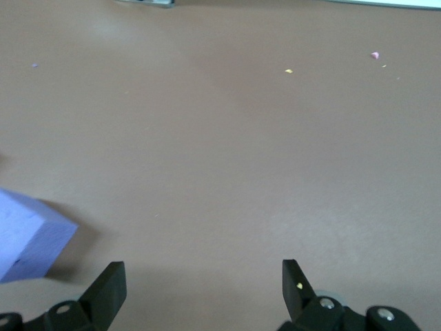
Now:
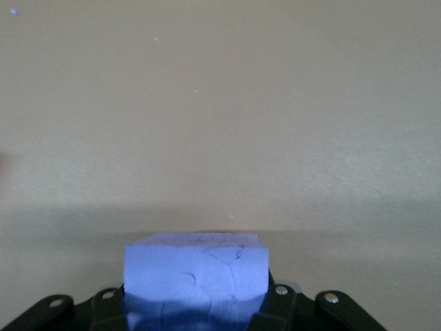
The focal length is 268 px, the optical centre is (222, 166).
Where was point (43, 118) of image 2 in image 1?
[36, 135]
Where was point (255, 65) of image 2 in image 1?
[188, 115]
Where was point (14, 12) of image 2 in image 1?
[35, 65]
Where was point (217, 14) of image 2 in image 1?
[168, 81]
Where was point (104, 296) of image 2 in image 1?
on the gripper
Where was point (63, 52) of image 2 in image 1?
[60, 94]
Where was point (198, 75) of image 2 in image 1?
[148, 118]
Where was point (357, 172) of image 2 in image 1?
[247, 193]
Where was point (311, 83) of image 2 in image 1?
[224, 131]
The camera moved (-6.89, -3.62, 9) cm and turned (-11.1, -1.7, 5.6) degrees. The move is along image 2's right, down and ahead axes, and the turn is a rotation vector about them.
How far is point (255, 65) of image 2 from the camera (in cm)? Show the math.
In image 1: (188, 115)
Lens distortion: small
Corrected for the turn = (188, 115) rotated by (11.1, 1.7, -5.6) degrees = (187, 62)
Disparity in x = 187 − 255 = -68 px
Pixels from centre = 187 − 222 = -35 px
Depth = (focal length × move right − pixels from centre × move ahead) ÷ disparity = (268 × (-6.89) − (-35) × 9) ÷ (-68) = (-1846.52 − (-315)) ÷ (-68) = -1531.52 ÷ (-68) = 22.5 cm
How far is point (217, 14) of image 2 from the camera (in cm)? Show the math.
In image 1: (168, 81)
Lens distortion: small
Corrected for the turn = (168, 81) rotated by (11.1, 1.7, -5.6) degrees = (161, 26)
Disparity in x = 161 − 217 = -56 px
Pixels from centre = 161 − 222 = -61 px
Depth = (focal length × move right − pixels from centre × move ahead) ÷ disparity = (268 × (-6.89) − (-61) × 9) ÷ (-56) = (-1846.52 − (-549)) ÷ (-56) = -1297.52 ÷ (-56) = 23.2 cm
